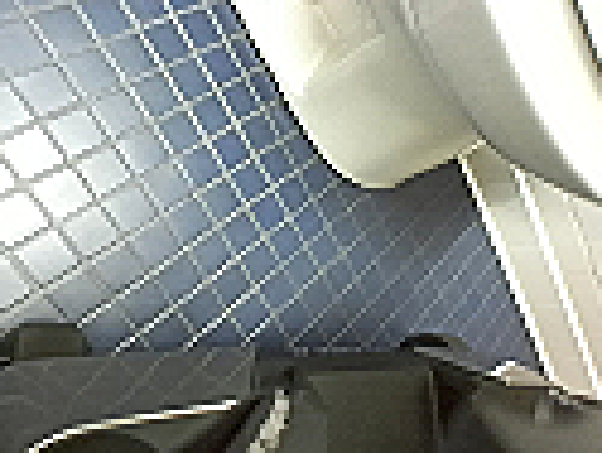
Work out how far the point at [373, 185] is from the point at [599, 224]. Measure in cm.
46.9
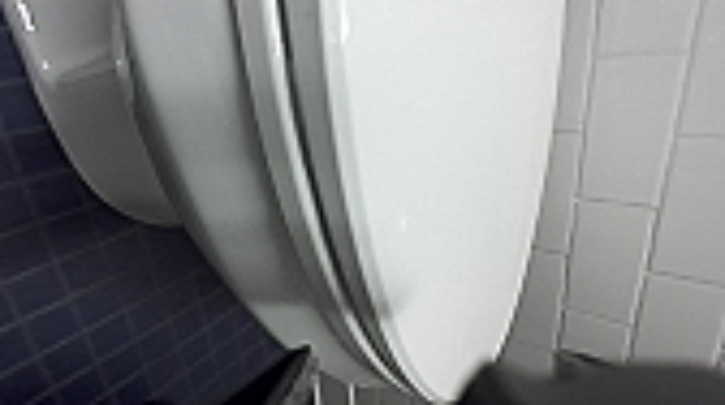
Work out how far the point at [550, 308] is from the point at [269, 79]. Measure in cm.
52.7
